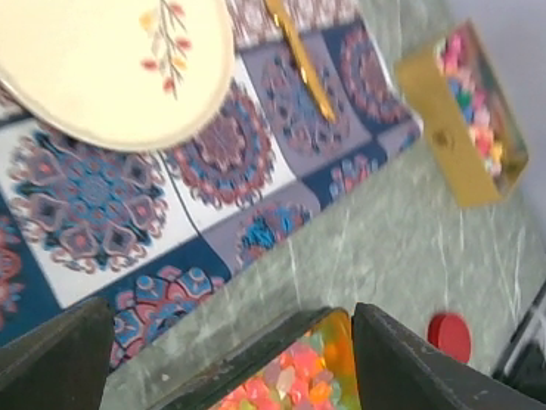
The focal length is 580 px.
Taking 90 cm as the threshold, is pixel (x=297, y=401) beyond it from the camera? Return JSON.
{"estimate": false}
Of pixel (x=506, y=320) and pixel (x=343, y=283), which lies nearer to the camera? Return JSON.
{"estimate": "pixel (x=343, y=283)"}
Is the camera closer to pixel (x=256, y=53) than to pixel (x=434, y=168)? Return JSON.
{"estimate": true}
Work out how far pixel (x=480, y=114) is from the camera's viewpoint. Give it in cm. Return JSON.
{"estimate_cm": 71.4}
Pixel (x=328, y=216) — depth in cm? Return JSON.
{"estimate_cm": 52.8}
